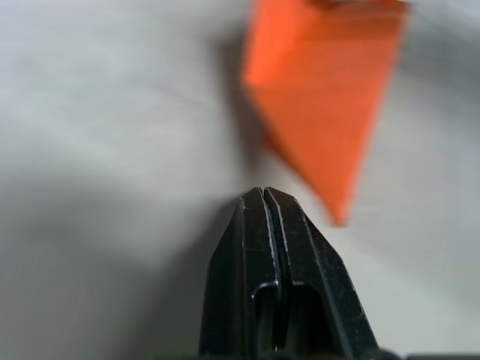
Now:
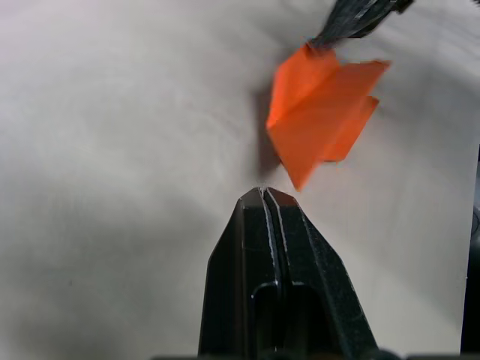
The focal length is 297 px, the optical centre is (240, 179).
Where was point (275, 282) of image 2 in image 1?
on the gripper
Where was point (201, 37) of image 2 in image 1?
out of view
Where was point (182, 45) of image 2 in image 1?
out of view
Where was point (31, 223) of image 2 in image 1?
out of view
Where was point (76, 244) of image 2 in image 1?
out of view
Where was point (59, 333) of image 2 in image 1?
out of view
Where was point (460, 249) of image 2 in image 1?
out of view
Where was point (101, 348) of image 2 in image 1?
out of view
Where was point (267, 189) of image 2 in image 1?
on the gripper
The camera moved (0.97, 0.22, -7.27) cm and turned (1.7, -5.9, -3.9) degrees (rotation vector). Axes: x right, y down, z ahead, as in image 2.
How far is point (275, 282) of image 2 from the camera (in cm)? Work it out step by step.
Match in image 1: it moves with the camera, so can't triangulate
Depth ≈ 5.9 cm
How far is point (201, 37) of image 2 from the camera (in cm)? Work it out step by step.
Match in image 1: out of view, so can't triangulate
Depth ≈ 19.8 cm
